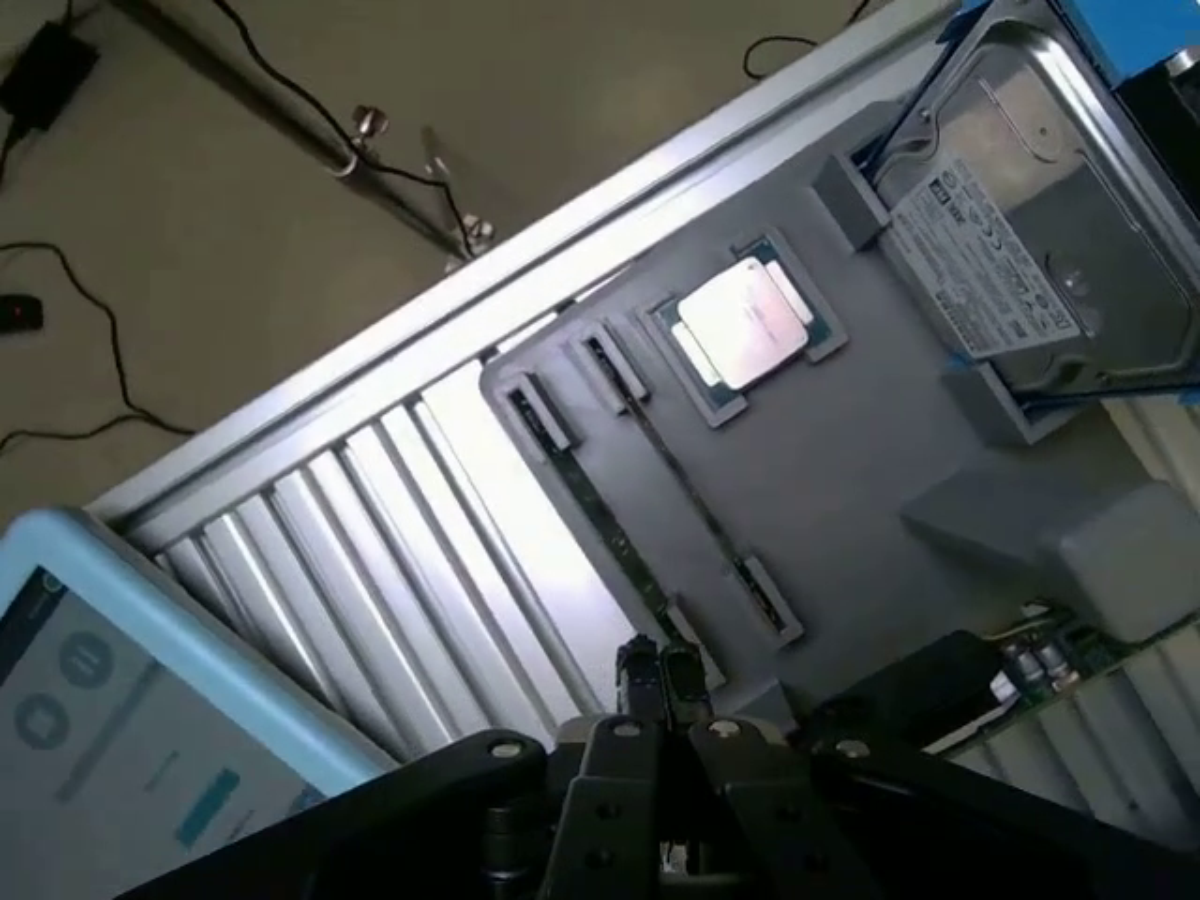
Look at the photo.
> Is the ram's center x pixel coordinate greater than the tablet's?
Yes
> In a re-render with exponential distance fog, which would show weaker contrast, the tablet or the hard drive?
The tablet
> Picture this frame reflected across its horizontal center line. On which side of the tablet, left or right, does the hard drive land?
Right
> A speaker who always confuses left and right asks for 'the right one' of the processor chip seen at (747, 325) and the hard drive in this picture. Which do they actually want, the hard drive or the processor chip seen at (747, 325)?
The processor chip
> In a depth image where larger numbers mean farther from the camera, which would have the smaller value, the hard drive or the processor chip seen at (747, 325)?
The hard drive
